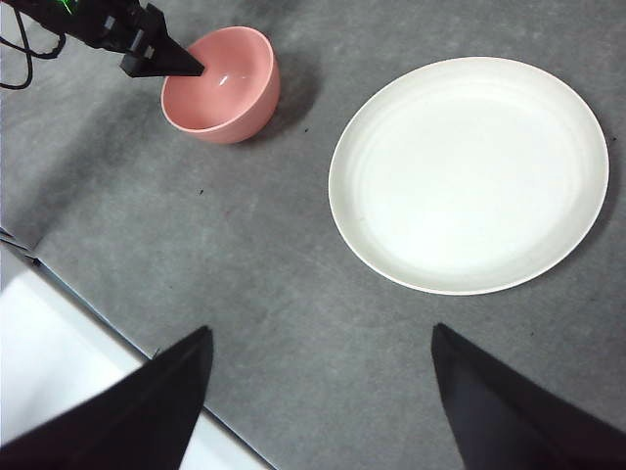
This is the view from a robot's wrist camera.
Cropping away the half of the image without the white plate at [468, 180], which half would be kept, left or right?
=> right
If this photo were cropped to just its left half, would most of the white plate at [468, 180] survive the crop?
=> no
